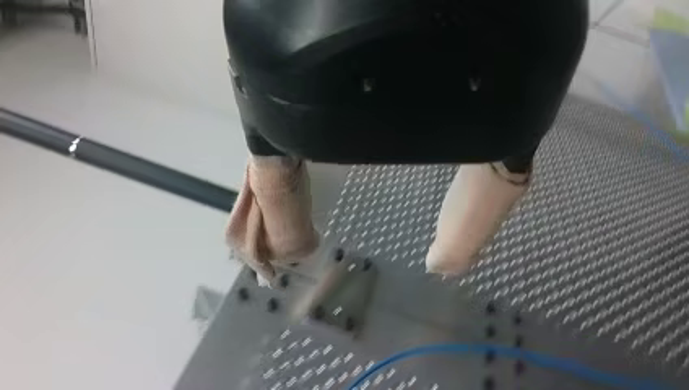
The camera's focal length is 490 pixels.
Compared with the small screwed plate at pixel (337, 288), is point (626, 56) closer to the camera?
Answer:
no
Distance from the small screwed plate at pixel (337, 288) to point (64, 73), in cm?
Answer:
roughly 170.7 cm
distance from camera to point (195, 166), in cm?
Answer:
The camera is 158.2 cm from point (195, 166).
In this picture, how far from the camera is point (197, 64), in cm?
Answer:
The camera is 171.5 cm from point (197, 64).
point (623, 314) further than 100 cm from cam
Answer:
no
